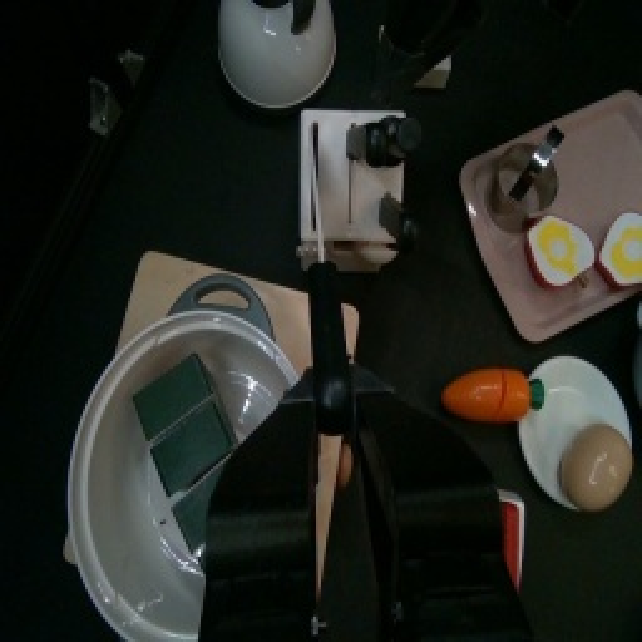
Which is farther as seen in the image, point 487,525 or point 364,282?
point 364,282

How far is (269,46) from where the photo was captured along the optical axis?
35.0cm

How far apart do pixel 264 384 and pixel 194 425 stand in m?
0.050

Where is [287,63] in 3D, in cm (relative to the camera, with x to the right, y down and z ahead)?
(-3.2, -17.9, 35.8)

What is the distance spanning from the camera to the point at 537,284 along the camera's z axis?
359mm

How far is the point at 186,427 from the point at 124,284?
0.706 feet

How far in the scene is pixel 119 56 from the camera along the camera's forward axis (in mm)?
358

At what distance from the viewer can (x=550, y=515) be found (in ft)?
1.069

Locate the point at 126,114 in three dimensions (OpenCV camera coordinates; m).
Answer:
(-0.191, -0.154, 0.381)

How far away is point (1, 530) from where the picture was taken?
325mm

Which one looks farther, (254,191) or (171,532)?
(254,191)

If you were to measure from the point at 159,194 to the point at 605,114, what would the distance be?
44.4 centimetres

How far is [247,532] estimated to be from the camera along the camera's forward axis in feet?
0.231

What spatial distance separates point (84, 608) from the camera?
1.035 ft

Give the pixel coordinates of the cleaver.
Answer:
[327, 307]

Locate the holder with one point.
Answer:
[334, 146]

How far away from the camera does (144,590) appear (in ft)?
0.612

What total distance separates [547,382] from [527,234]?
0.100 metres

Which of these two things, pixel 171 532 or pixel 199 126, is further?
pixel 199 126
